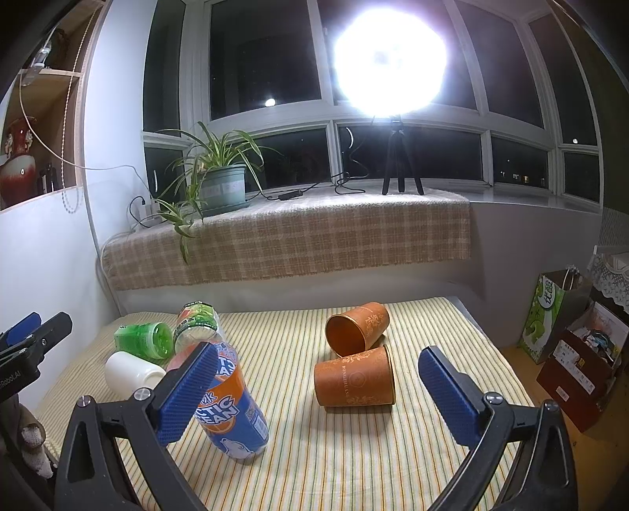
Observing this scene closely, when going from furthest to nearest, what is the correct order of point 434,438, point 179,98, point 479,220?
point 179,98 → point 479,220 → point 434,438

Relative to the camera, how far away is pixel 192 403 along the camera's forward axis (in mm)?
79

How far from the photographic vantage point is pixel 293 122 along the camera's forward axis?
39.57 inches

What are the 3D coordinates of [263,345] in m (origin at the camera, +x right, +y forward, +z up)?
(-0.088, 0.386, -0.121)

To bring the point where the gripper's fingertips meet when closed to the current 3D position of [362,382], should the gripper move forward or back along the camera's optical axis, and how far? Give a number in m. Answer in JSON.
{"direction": "forward", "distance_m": 0.100}

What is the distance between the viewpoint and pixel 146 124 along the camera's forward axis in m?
0.719

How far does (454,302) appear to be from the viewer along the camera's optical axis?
0.428 m

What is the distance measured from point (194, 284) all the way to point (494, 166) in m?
1.566

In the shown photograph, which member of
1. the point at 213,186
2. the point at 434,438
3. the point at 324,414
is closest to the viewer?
the point at 434,438

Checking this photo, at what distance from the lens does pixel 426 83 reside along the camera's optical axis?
1.213 ft

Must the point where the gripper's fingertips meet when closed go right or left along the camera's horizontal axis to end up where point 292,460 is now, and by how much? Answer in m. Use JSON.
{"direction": "left", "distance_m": 0.026}

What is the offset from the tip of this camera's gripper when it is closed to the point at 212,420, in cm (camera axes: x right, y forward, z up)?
(-8.8, 3.2, -8.7)

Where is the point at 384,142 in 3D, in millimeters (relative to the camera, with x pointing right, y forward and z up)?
(347, 1066, 662)

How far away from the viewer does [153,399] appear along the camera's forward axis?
0.062 meters

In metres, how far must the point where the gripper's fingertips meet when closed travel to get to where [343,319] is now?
0.218

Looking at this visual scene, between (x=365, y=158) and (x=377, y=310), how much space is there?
3.257 feet

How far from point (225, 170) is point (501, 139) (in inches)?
59.13

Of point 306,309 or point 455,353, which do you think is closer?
point 455,353

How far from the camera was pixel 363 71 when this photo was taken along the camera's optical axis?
1.427 feet

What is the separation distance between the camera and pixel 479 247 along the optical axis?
452 mm

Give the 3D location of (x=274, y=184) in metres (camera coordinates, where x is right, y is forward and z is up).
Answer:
(-0.214, 1.179, 0.458)

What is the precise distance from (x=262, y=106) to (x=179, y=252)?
0.944 metres

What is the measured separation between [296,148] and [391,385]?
45.71 inches

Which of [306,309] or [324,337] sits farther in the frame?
[306,309]

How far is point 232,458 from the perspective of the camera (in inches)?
7.65

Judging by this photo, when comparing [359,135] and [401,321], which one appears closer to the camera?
[401,321]

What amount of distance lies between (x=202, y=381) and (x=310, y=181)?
1.190 m
